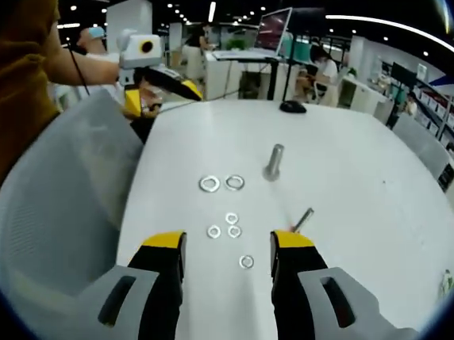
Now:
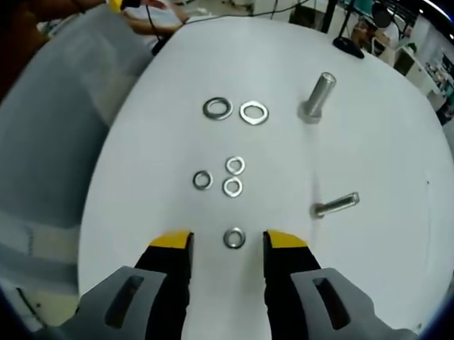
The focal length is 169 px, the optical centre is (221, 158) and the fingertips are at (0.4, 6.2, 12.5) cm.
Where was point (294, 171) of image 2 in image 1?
[270, 212]
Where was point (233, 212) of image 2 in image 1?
[239, 246]
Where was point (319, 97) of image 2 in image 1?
[275, 162]
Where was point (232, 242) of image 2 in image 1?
[243, 265]
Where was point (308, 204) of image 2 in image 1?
[287, 228]
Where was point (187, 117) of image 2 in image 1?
[187, 193]
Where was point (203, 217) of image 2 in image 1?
[220, 254]
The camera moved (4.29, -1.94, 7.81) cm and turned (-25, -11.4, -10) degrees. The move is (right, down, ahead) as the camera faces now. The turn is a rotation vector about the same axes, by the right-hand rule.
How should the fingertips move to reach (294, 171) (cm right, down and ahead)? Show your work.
Match in image 1: (270, 212)
Lens distortion: too large to triangulate
Depth ~ 15.9 cm
Right of the camera ~ 7.3 cm
Down from the camera ~ 1.3 cm
From the fingertips = (right, down, depth) - fingertips = (7.3, 1.3, 15.9) - (0.4, 6.2, 12.5) = (6.9, -4.9, 3.4) cm
Would closing now pinch that exact spot? no
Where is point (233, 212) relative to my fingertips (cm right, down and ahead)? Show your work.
Match in image 1: (239, 246)
Lens distortion: too large to triangulate
Depth ~ 14.5 cm
Right of the camera ~ 1.1 cm
Down from the camera ~ 4.8 cm
From the fingertips = (right, down, depth) - fingertips = (1.1, 4.8, 14.5) - (0.4, 6.2, 12.5) = (0.7, -1.4, 2.0) cm
Would closing now pinch that exact spot? no
